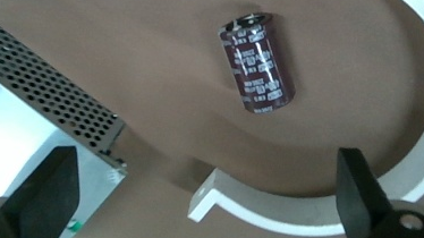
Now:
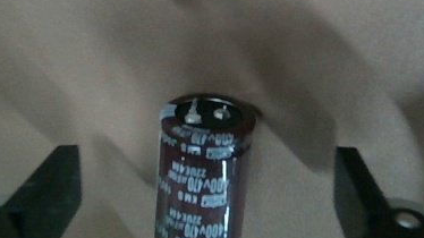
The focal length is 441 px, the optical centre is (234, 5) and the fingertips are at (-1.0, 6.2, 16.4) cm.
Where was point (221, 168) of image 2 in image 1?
[262, 45]
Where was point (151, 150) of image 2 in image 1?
[224, 65]
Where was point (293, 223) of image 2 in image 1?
[327, 76]
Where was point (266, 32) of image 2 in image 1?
out of view
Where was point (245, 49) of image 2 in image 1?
out of view
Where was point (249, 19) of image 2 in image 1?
out of view
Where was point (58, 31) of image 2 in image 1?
[143, 16]
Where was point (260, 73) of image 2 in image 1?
out of view
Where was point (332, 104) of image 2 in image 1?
out of view
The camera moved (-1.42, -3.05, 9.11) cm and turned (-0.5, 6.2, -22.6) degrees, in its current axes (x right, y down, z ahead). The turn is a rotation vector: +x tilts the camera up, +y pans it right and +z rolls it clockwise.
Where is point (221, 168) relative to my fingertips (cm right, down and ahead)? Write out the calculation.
Match in image 1: (262, 45)
Lens distortion: small
Without the rotation = (262, 45) rotated by (0.5, -6.2, 22.6) degrees = (199, 40)
Disparity in y = 40 - 168 = -128 px
Pixels from centre = 40 - 5 = 35 px
Depth = (focal length * move down - pixels from centre * move ahead) / disparity = (441 * (-3.05) - 35 * 9.11) / (-128) = (-1345.05 - 318.85) / (-128) = -1663.9 / (-128) = 13.0 cm
Right of the camera = (x - centre x) * depth / focal length = (221 - 234) * 13.0 / 441 = -0.4 cm
Down from the camera = (y - centre y) * depth / focal length = (168 - 5) * 13.0 / 441 = 4.8 cm
Offset = (right, down, depth) - fingertips = (-0.4, 4.8, 13.0) - (-1.0, 6.2, 16.4) = (0.6, -1.4, -3.4) cm
Between the fingers? maybe
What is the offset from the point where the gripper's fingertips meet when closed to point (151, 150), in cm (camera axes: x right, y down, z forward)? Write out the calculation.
Match in image 1: (224, 65)
Lens distortion: small
Without the rotation = (224, 65) rotated by (0.5, -6.2, 22.6) degrees = (155, 44)
Disparity in y = 44 - 150 = -106 px
Pixels from centre = 44 - 5 = 39 px
Depth = (focal length * move down - pixels from centre * move ahead) / disparity = (441 * (-3.05) - 39 * 9.11) / (-106) = (-1345.05 - 355.29) / (-106) = -1700.34 / (-106) = 16.0 cm
Right of the camera = (x - centre x) * depth / focal length = (151 - 234) * 16.0 / 441 = -3.0 cm
Down from the camera = (y - centre y) * depth / focal length = (150 - 5) * 16.0 / 441 = 5.3 cm
Offset = (right, down, depth) - fingertips = (-3.0, 5.3, 16.0) - (-1.0, 6.2, 16.4) = (-2.0, -0.9, -0.4) cm
Between the fingers? maybe
